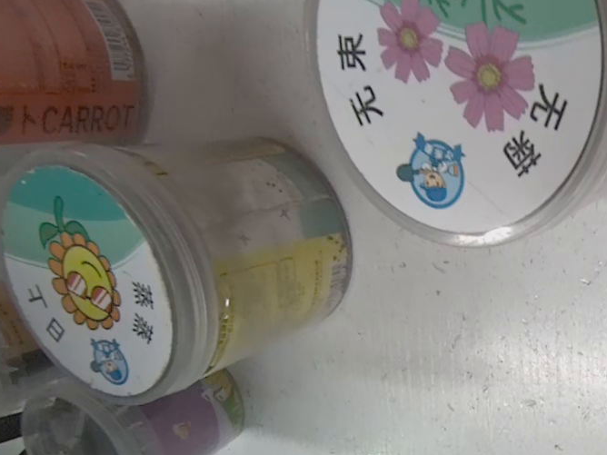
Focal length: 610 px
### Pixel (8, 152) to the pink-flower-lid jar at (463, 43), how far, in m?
0.217 m.

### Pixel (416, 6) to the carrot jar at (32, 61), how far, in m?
0.194 m.

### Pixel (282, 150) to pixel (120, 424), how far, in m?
0.137 m.

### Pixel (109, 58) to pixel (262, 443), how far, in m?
0.181 m.

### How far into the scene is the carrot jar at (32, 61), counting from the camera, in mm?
306 mm.

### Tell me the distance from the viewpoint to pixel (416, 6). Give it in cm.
15.2 cm.

